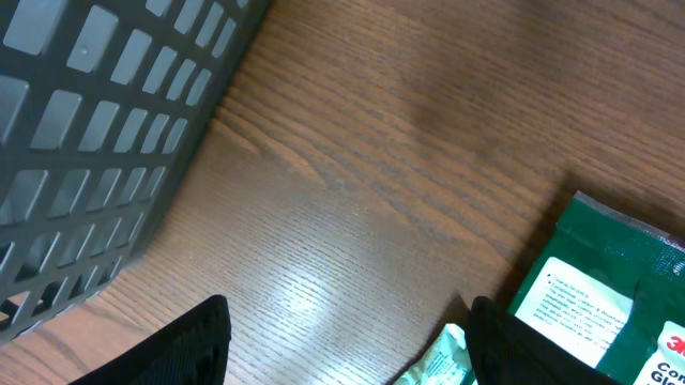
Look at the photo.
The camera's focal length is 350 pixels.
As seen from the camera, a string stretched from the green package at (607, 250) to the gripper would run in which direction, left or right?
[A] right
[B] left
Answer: B
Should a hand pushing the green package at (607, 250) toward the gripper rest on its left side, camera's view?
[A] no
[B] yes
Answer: A
